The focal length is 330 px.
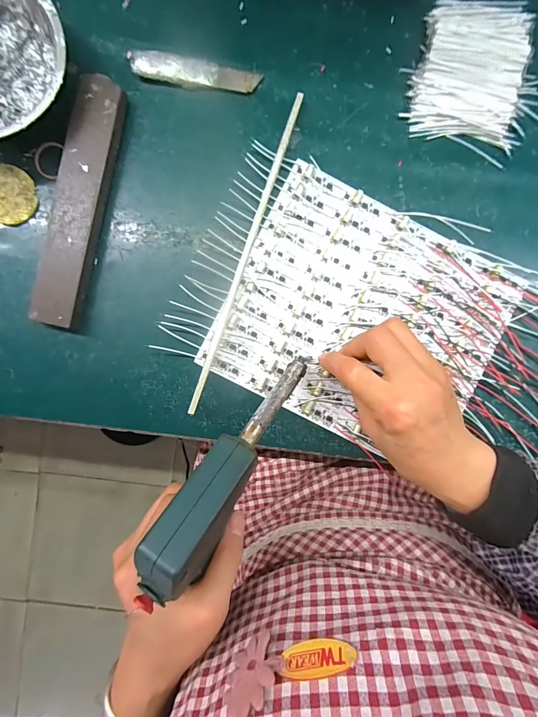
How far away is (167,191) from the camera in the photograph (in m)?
0.283

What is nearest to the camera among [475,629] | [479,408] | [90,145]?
[475,629]

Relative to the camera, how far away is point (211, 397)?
0.292 meters

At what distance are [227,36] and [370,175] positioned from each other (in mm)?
166

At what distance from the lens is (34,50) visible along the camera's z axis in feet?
0.869

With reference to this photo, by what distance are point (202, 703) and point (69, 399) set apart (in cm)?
23.7

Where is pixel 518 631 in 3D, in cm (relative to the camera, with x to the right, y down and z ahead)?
(14.1, 15.4, 18.8)

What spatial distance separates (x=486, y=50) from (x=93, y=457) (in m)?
1.343

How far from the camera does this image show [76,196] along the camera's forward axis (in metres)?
0.266

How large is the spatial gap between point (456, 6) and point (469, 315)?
0.871 ft

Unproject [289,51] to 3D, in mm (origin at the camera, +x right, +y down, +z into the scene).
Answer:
(17, -264, 285)

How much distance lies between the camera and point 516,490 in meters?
0.231

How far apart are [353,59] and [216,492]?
36.5 cm

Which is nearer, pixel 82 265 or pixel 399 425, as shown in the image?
pixel 399 425

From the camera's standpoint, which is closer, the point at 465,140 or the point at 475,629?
the point at 475,629

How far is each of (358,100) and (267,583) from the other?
40.9 cm

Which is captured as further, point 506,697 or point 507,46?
point 507,46

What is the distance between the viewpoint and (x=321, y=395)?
11.46 inches

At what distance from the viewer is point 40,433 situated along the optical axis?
1046mm

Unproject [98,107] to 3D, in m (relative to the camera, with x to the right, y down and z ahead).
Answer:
(-0.136, -0.200, 0.264)

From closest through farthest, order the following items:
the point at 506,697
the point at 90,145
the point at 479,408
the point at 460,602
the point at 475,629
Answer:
the point at 506,697 → the point at 475,629 → the point at 460,602 → the point at 90,145 → the point at 479,408

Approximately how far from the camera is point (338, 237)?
288 mm

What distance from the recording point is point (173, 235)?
285mm
